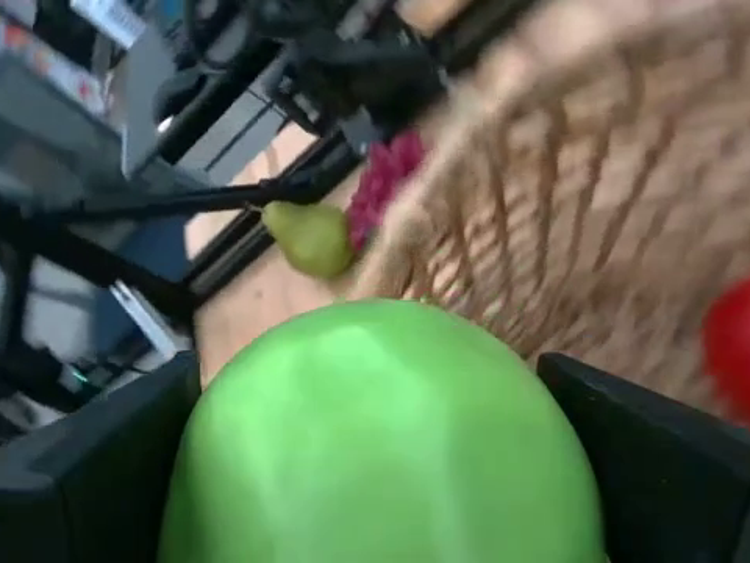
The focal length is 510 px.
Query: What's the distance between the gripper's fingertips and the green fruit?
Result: Roughly 3.9 cm.
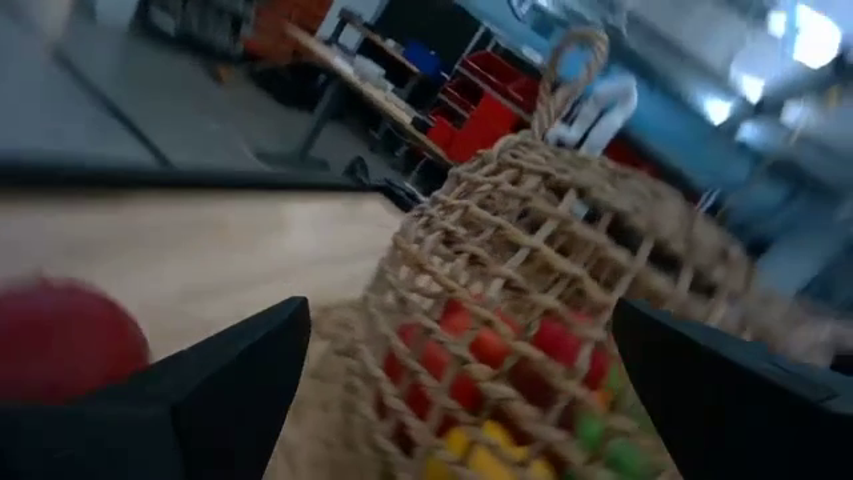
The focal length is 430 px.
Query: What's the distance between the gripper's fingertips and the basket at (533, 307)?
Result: Roughly 10.4 cm.
